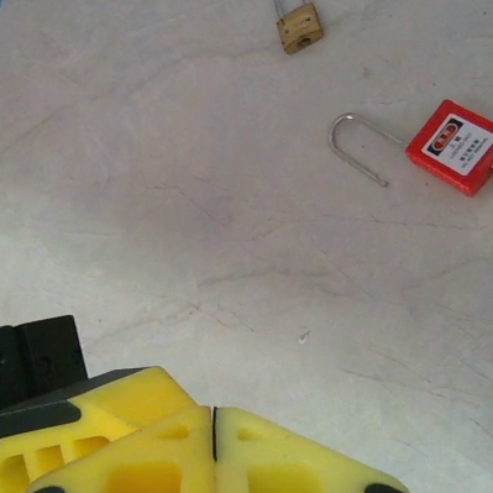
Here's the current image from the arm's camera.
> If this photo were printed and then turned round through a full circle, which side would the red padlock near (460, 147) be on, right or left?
right
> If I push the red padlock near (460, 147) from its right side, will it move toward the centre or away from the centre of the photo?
toward the centre
